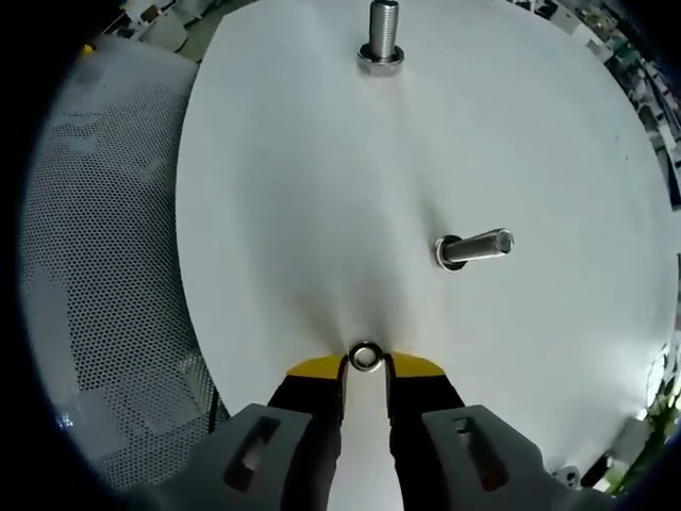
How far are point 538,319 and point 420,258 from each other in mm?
107

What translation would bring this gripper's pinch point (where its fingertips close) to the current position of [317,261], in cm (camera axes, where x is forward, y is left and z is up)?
(0.0, 3.4, 5.2)

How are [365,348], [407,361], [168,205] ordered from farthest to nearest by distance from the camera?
[168,205]
[365,348]
[407,361]

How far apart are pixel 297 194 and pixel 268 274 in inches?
2.03

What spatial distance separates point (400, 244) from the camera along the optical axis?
0.418ft

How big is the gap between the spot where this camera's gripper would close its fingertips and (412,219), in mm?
79

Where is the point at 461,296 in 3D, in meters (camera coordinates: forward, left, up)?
(0.124, -0.063, -0.024)

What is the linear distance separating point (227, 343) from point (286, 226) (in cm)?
8.9

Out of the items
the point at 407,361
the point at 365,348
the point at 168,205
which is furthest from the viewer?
the point at 168,205

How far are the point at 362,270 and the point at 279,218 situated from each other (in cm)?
5.9

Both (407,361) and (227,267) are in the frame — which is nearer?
(407,361)

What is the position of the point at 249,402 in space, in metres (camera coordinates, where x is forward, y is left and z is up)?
(0.122, 0.077, -0.105)

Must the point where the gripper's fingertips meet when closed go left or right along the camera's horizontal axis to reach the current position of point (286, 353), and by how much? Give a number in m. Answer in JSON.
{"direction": "left", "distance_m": 0.054}

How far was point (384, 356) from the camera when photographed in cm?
11.8

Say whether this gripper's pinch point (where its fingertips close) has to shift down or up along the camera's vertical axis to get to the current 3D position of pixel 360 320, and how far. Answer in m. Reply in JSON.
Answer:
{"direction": "up", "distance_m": 0.018}

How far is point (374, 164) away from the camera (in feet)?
0.431

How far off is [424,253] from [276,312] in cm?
9.4

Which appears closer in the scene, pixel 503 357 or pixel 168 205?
pixel 503 357

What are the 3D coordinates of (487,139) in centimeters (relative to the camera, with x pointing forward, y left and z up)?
(13.1, -9.8, 8.6)

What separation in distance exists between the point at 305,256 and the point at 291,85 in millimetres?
141

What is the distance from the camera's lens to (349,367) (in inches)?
4.83

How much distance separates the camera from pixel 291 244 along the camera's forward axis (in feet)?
0.424

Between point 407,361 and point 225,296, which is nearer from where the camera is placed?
point 407,361

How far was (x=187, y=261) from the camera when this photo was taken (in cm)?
13.0

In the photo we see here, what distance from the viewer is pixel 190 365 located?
130 millimetres

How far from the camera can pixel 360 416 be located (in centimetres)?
12.0

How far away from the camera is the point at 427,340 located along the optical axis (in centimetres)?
12.3
